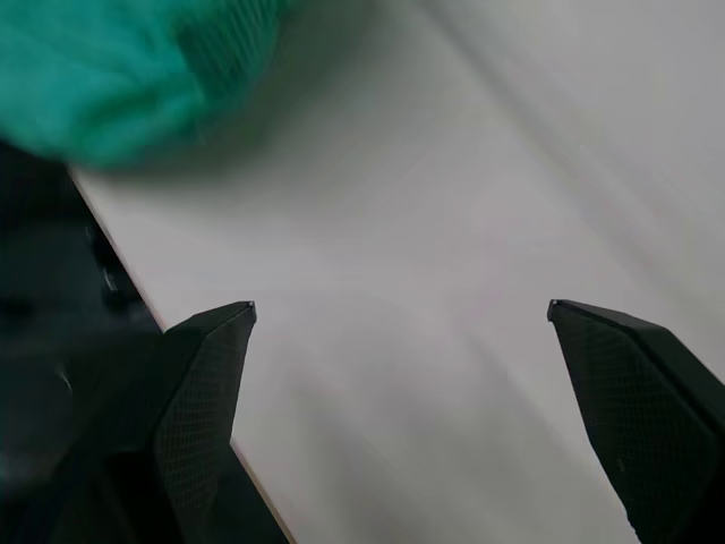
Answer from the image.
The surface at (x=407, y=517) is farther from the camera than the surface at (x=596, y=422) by 6 cm.
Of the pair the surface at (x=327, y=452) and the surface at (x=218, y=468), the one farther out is the surface at (x=327, y=452).
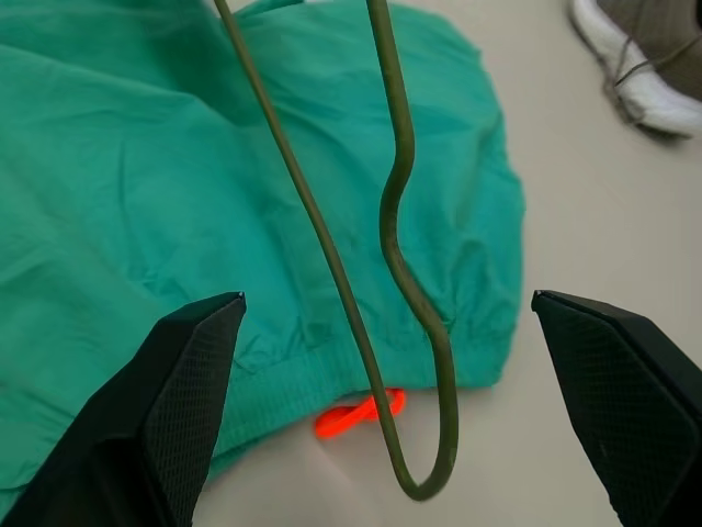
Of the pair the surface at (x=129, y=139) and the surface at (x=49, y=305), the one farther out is the surface at (x=129, y=139).
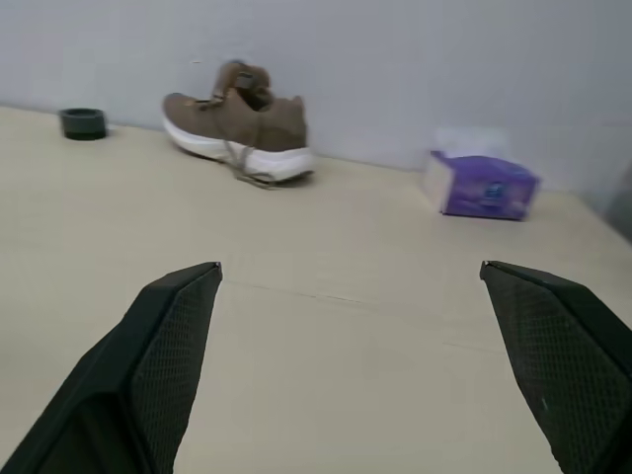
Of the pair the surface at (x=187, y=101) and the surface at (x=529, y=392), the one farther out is the surface at (x=187, y=101).
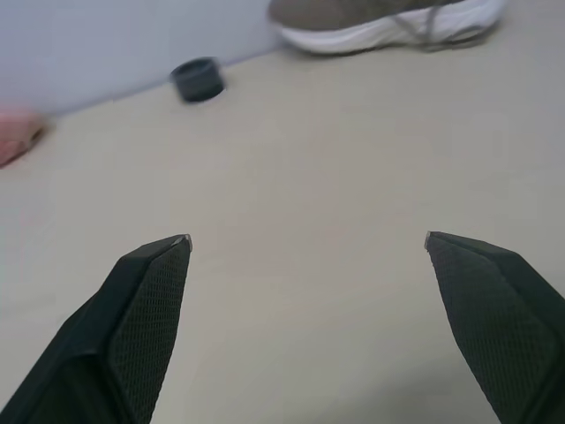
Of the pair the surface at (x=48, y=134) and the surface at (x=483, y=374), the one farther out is the surface at (x=48, y=134).
